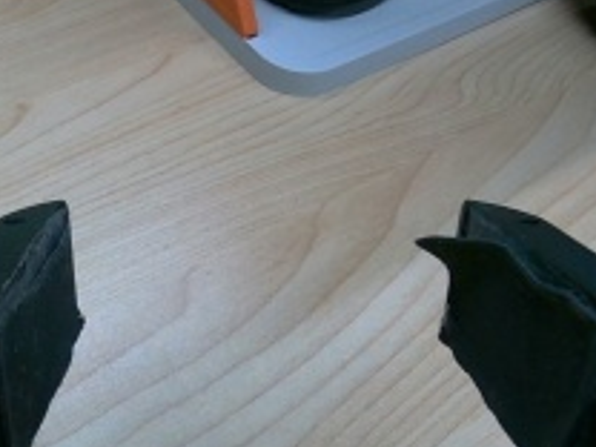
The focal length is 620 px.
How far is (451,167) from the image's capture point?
0.801ft

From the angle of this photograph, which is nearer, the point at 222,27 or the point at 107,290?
the point at 107,290

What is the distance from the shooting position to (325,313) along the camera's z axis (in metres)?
0.19

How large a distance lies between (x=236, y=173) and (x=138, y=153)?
0.04 m

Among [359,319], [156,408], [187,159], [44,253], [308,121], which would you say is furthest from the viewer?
[308,121]

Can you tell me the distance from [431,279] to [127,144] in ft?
0.38

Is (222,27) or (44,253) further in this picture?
(222,27)

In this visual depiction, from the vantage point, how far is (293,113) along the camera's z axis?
9.72 inches

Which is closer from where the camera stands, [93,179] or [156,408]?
[156,408]

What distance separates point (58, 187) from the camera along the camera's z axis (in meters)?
0.20

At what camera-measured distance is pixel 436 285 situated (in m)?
0.21

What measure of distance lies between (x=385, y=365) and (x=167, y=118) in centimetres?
12.0

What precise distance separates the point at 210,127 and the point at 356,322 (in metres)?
0.09

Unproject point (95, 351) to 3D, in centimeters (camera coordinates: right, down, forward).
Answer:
(-5.8, 3.7, 17.2)

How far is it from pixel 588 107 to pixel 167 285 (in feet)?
0.65

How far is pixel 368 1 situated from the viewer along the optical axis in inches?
10.90

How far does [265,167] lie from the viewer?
0.743 ft

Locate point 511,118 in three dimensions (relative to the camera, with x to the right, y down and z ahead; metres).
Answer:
(0.085, -0.042, 0.268)

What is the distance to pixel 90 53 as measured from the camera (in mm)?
248

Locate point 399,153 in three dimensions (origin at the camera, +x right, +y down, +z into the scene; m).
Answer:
(0.038, -0.026, 0.244)

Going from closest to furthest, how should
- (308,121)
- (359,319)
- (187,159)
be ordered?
(359,319), (187,159), (308,121)

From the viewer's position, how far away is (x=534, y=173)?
0.25 metres

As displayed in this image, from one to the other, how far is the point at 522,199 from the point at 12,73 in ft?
0.65
